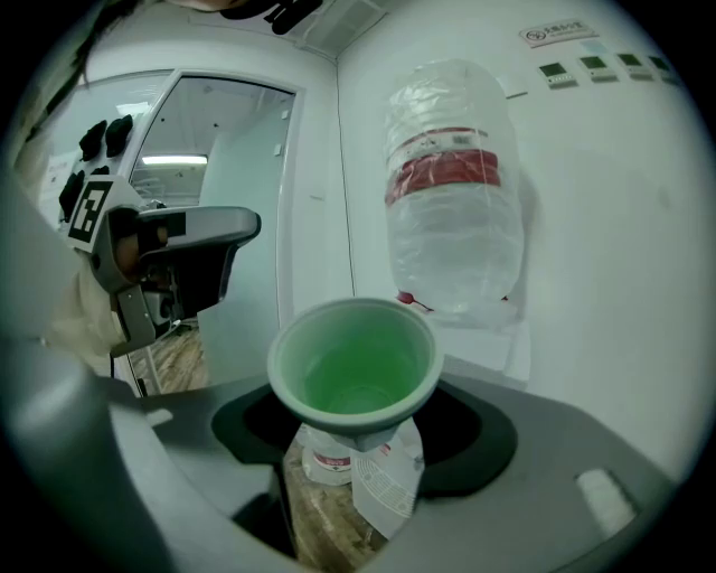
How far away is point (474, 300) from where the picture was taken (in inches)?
8.42

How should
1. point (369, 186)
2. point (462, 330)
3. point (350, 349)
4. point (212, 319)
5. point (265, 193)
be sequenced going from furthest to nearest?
point (212, 319) > point (265, 193) > point (369, 186) > point (462, 330) > point (350, 349)

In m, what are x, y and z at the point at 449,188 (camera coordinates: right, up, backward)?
(0.127, 0.136, -0.202)

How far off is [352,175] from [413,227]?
730mm

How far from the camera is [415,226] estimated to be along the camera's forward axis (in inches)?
9.68

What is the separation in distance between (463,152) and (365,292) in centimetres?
61.7

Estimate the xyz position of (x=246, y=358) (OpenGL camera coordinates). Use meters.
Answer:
(-0.799, -0.527, -1.020)

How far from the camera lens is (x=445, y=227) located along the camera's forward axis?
0.213 metres

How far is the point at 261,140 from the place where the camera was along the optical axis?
912 millimetres

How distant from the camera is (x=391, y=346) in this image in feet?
0.311

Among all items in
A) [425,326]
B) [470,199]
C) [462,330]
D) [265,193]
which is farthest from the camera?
[265,193]

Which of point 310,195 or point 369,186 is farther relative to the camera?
point 310,195

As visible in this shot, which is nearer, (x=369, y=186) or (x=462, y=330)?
(x=462, y=330)

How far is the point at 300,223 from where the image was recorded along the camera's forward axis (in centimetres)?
93.7

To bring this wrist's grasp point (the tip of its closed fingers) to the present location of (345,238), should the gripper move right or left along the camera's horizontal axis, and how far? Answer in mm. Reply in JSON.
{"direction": "left", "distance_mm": 64}

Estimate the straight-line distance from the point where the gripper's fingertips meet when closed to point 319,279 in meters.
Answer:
0.929

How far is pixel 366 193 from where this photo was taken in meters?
0.714

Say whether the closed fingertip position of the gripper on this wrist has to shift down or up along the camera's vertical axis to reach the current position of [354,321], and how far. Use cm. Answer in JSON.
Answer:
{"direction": "up", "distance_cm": 3.2}

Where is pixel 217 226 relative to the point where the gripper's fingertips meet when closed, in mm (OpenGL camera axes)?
(-108, 100, -3)

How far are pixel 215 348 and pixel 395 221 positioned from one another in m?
1.637

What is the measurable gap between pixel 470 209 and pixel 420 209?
0.238 feet

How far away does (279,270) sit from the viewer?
2.924 feet

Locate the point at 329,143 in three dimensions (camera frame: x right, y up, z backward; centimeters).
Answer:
(-20.3, 98.0, -96.4)

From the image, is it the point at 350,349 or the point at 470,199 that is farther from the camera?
the point at 470,199

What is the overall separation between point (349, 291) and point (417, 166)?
0.667m

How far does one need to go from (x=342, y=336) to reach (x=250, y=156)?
150.1 centimetres

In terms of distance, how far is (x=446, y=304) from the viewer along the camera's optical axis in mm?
250
